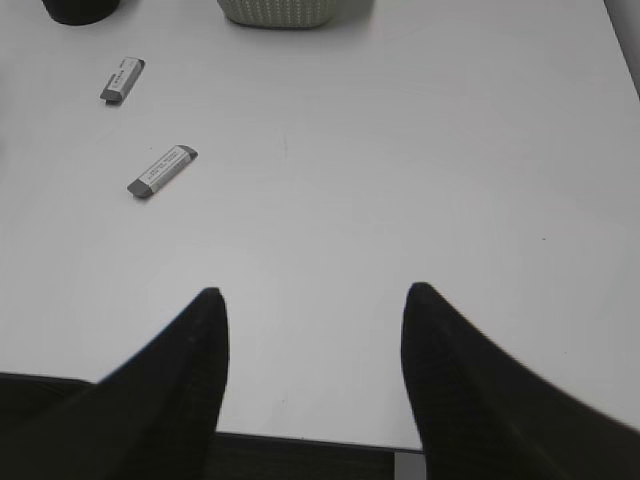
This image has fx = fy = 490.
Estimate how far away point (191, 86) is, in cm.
47.1
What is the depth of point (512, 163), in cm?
42.0
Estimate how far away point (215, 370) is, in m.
0.107
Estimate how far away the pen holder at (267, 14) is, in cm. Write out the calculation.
True span: about 11.0 cm
Edges: (226, 14), (334, 14)
Span in the image = 334 - 226 = 108 px
Distance from the camera = focal length * true span / span in the image = 490 * 11.0 / 108 = 49.9 cm
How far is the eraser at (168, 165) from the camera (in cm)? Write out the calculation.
True span: about 6.0 cm
Edges: (134, 195), (189, 148)
Span in the image = sqrt((189 - 134)^2 + (195 - 148)^2) = 72 px
Distance from the camera = focal length * true span / span in the image = 490 * 6.0 / 72 = 40.8 cm
